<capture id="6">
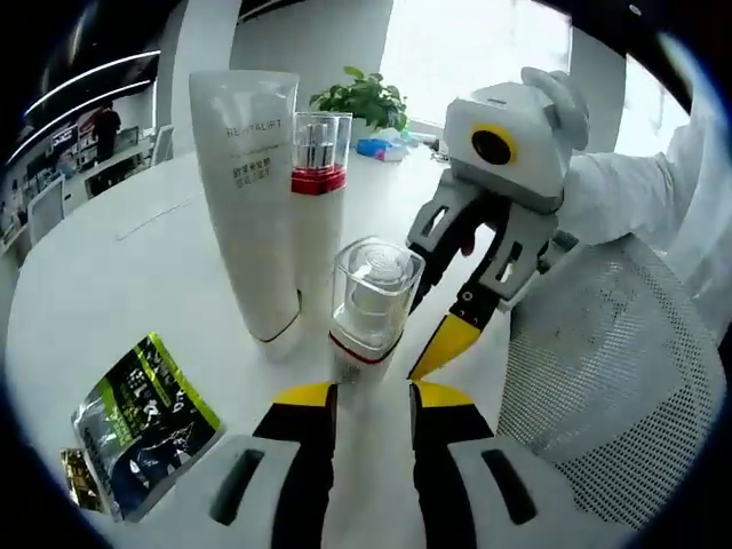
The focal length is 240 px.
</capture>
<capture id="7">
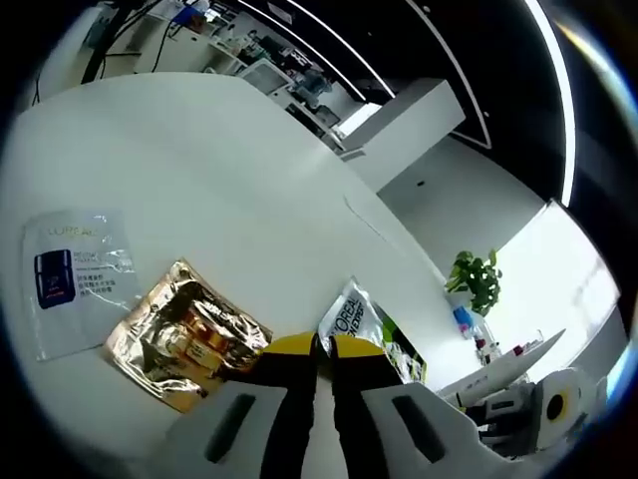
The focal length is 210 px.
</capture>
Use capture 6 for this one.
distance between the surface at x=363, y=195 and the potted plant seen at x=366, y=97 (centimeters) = 57.1
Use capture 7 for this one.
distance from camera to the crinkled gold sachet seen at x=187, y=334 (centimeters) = 7.0
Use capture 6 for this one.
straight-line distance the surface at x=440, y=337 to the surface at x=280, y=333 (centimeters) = 10.4
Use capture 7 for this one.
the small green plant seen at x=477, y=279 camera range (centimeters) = 81.9
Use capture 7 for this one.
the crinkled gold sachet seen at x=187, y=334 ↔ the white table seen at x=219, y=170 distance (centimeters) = 14.5
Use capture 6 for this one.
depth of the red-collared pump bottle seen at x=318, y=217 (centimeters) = 14.1
